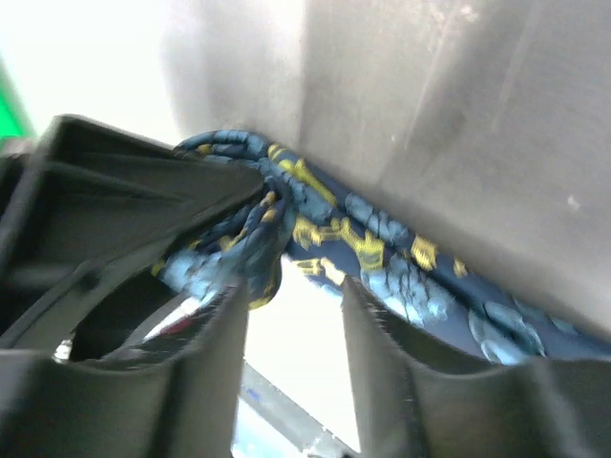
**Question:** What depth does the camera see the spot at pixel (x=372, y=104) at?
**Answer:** 4.7 in

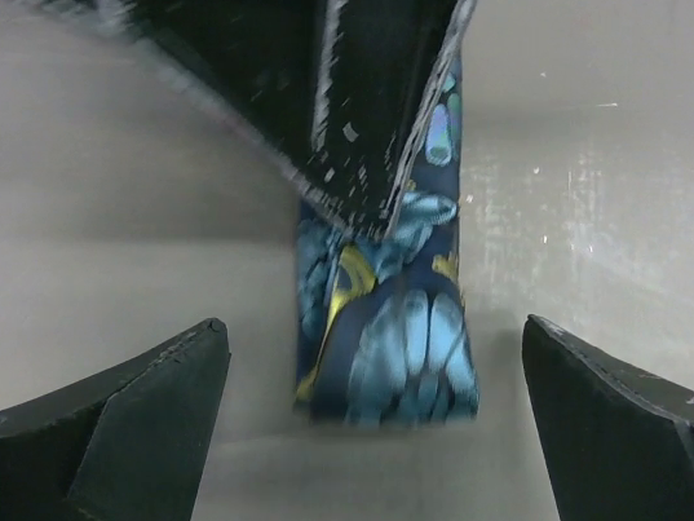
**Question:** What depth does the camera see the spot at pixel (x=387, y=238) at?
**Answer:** 5.3 in

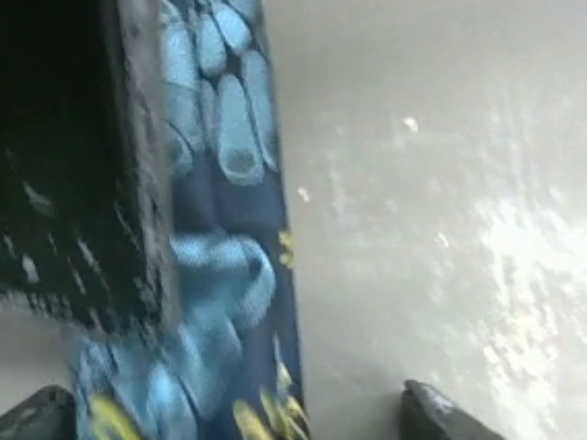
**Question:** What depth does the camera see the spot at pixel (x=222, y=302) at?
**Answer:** 4.9 in

